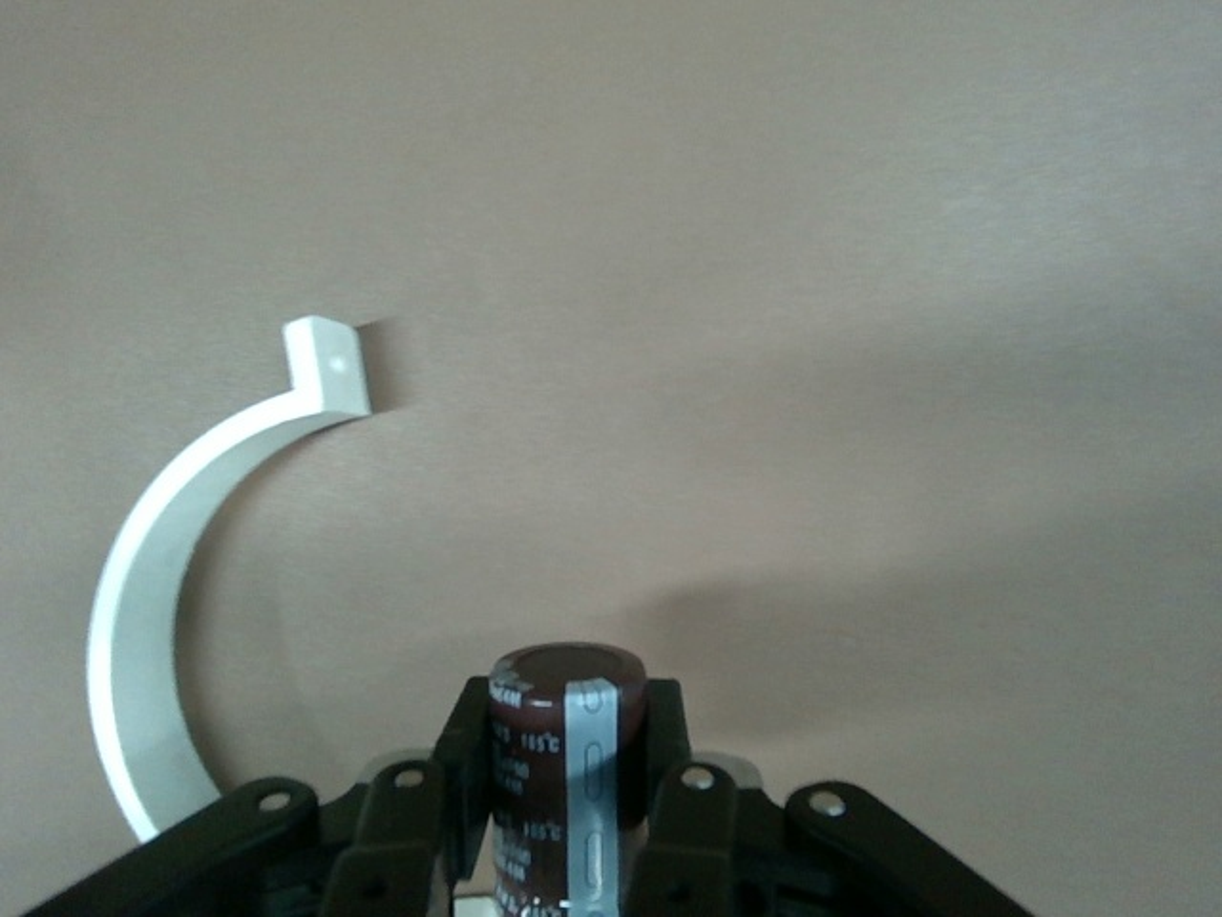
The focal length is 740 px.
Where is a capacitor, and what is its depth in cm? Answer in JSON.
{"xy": [566, 711], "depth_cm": 12.4}
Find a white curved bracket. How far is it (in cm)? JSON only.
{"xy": [159, 778], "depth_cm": 21.0}
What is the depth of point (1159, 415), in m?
0.192
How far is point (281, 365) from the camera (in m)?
0.212
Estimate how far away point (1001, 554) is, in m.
0.199
